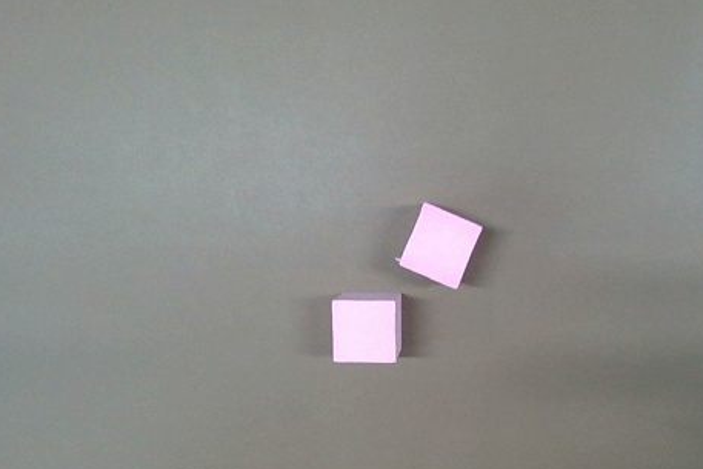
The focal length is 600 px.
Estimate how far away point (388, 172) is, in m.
0.602
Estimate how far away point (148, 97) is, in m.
0.603
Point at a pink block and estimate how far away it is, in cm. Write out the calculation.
Location: (443, 239)
Edge pixels: (426, 277), (453, 215)
Span in the image = sqrt((453 - 426)^2 + (277 - 215)^2) = 68 px
Real span: about 6.2 cm
Depth = focal length * real span / span in the image = 600 * 6.2 / 68 = 54.7 cm
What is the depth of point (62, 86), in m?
0.606
